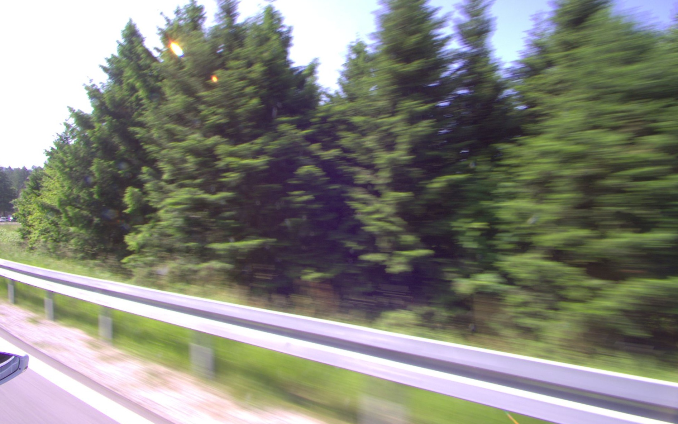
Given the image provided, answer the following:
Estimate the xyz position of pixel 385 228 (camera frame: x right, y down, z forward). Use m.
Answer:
(1.15, 0.40, 8.73)

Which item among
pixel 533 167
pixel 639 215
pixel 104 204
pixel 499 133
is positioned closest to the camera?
pixel 639 215

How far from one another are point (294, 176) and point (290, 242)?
85.6 inches

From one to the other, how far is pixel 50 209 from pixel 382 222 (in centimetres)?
2241

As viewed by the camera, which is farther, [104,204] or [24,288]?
[104,204]

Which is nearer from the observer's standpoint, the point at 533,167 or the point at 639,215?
the point at 639,215

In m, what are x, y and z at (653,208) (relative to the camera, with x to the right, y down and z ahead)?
(5.68, -0.06, 6.33)

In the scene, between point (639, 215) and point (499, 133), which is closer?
point (639, 215)

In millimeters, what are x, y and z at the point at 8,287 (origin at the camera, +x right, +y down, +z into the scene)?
(-6861, 1506, 7301)

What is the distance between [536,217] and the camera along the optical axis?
7603 millimetres

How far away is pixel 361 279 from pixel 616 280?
5941mm

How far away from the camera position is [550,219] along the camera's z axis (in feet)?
24.5

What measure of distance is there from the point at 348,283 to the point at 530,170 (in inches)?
216

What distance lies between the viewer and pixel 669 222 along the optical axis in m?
5.99

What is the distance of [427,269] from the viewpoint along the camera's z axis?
935 cm

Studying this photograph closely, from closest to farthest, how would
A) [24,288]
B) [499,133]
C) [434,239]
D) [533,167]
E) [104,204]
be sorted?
1. [24,288]
2. [533,167]
3. [434,239]
4. [499,133]
5. [104,204]

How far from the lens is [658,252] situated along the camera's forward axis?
613cm

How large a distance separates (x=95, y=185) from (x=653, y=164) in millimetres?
22142

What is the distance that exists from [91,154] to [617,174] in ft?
70.0

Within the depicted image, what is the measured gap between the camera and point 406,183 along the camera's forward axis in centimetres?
1135

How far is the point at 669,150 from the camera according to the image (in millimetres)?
6050

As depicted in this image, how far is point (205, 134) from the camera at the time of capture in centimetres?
1248

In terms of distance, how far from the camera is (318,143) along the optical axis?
457 inches
